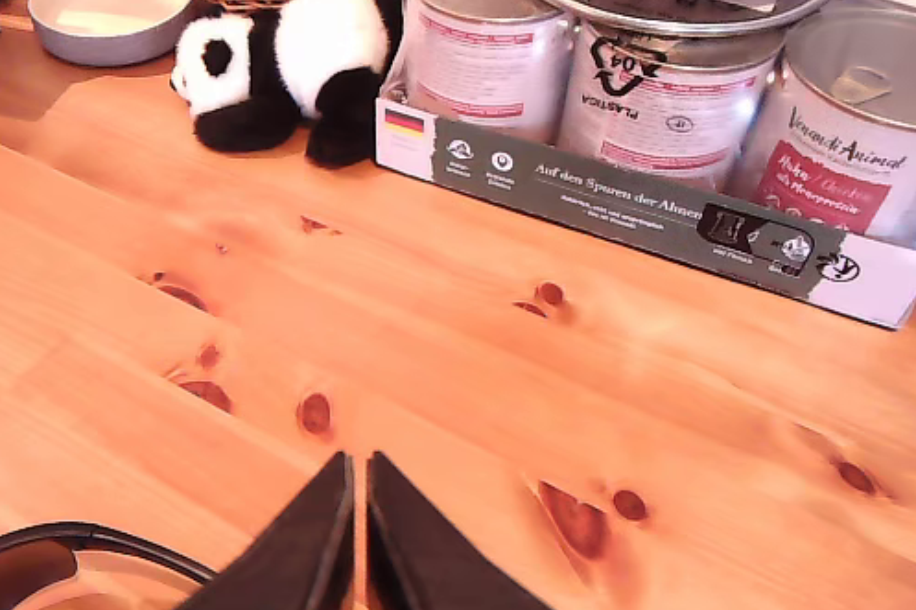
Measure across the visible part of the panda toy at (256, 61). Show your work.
True span ≈ 14.2 cm
Opposite edges: (176, 50), (382, 80)
Apparent span = √((382 − 176)² + (80 − 50)²) = 208 px
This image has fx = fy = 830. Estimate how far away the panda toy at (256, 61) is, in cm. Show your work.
Depth = focal length × true span ÷ apparent span = 830 × 14.2 ÷ 208 = 56.7 cm
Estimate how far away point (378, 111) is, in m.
0.511
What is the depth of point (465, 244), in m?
0.494
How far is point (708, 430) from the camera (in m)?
0.403
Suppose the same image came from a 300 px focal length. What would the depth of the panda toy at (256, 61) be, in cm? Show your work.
Depth = focal length × true span ÷ apparent span = 300 × 14.2 ÷ 208 = 20.5 cm
